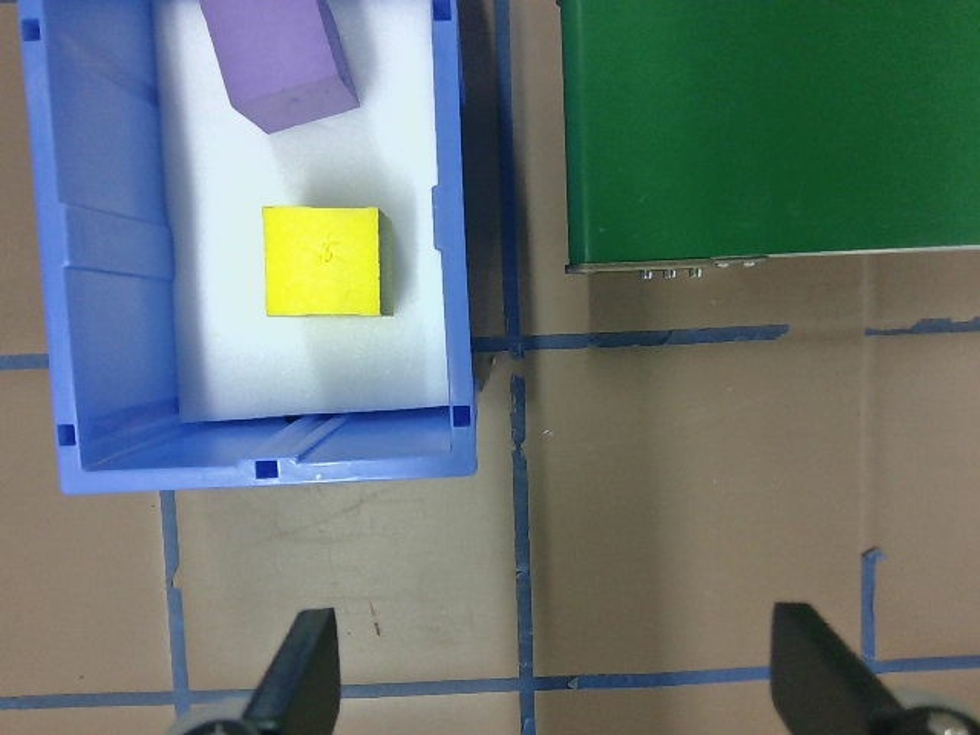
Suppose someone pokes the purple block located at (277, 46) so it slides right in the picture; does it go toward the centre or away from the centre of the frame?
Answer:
toward the centre
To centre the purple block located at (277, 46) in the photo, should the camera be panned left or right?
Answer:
left
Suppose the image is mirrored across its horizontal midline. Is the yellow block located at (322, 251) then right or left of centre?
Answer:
left
